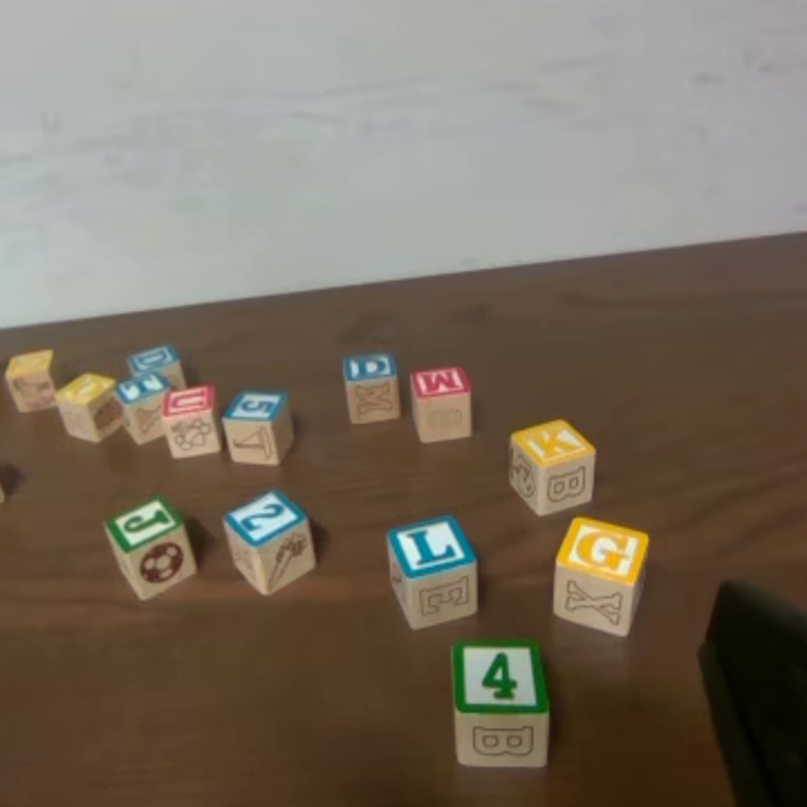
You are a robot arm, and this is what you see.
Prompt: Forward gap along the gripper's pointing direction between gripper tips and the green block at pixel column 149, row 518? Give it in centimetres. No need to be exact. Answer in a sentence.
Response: The fingertips would come level with the green block at pixel column 149, row 518 after a forward move of 22 cm.

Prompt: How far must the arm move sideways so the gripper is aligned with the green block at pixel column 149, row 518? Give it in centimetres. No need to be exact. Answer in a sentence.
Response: To line the gripper up with the green block at pixel column 149, row 518, it needs to move 8 cm left.

